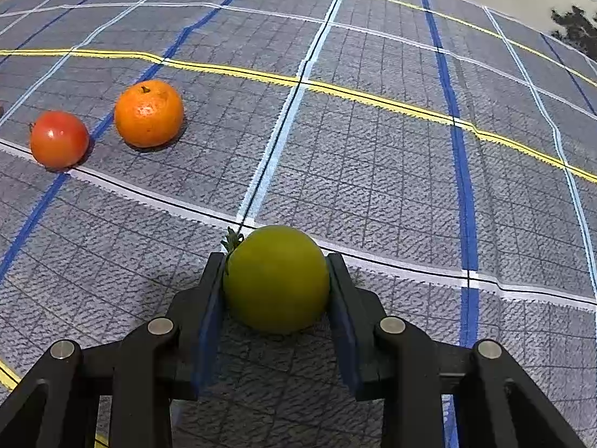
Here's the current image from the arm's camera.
the red tomato at pixel (x=59, y=140) vs the green tomato at pixel (x=276, y=278) nearer:
the green tomato
the green tomato at pixel (x=276, y=278) real width:
0.034m
